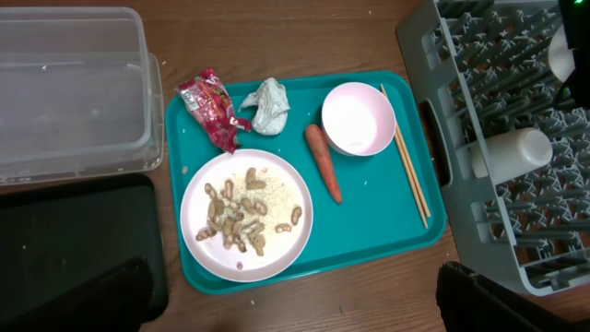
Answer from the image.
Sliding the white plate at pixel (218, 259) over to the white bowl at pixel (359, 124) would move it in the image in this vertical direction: up.
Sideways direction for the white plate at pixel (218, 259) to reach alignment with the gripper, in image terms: right.
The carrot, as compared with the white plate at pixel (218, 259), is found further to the right in the image.
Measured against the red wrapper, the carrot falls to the right in the image.
